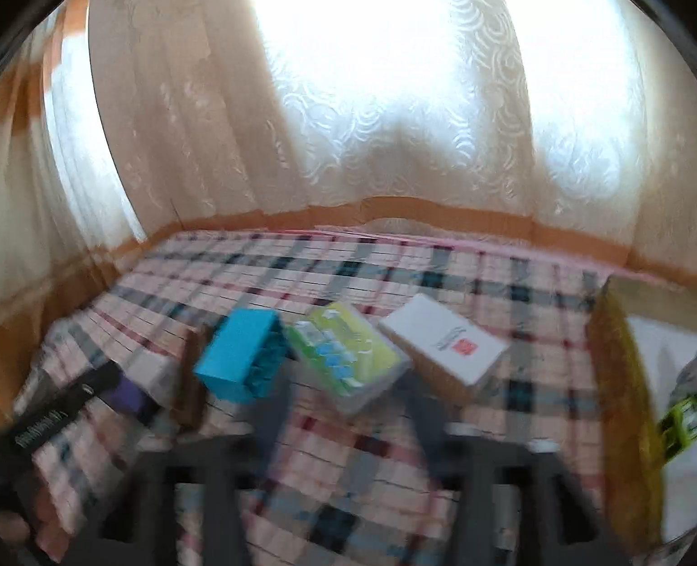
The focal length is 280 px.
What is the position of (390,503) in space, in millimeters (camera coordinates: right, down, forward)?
(22, 110, 106)

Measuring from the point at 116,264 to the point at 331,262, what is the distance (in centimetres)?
64.1

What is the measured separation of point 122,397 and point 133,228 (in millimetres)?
505

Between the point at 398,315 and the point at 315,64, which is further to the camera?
the point at 315,64

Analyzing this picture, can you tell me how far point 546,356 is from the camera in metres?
0.160

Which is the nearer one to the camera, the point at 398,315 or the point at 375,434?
the point at 375,434

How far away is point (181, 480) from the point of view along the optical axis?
5.3cm

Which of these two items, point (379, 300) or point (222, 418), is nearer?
point (222, 418)

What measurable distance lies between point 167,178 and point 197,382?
425mm

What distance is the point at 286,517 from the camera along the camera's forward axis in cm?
10.4

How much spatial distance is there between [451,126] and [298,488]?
320 millimetres

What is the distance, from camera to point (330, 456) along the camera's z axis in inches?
5.25

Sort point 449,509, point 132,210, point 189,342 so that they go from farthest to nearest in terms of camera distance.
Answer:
point 132,210
point 189,342
point 449,509

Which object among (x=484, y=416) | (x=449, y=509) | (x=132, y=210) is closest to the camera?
(x=449, y=509)

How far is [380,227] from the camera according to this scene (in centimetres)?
35.1

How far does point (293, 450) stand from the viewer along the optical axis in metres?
0.138

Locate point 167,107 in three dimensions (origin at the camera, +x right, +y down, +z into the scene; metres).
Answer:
(-0.288, -0.292, 0.311)

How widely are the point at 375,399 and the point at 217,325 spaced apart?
0.167 m

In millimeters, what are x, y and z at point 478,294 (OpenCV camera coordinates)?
(113, 8, 225)

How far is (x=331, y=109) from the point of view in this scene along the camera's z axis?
0.872 feet

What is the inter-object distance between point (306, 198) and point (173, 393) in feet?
0.884

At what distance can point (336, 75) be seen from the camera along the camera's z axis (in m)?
0.243

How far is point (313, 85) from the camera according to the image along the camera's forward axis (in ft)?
0.800
